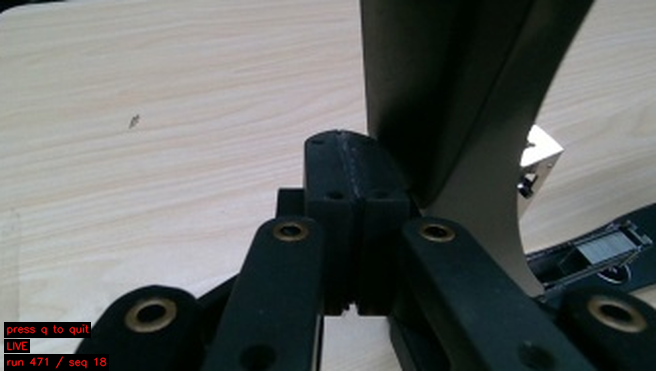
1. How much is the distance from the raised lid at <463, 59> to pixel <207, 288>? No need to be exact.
Somewhere around 20cm.
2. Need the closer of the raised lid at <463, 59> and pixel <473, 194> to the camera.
The raised lid at <463, 59>, I think.
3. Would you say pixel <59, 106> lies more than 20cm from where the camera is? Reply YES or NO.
YES.
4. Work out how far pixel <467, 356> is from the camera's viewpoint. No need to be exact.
It's 5cm away.
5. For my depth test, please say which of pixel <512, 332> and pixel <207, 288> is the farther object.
Looks like pixel <207, 288>.
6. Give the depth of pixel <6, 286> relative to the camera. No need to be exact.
About 23cm from the camera.
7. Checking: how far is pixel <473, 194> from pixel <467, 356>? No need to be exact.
They're about 6cm apart.
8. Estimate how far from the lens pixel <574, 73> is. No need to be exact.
Close to 43cm.
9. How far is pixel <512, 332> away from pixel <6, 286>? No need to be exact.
approx 27cm
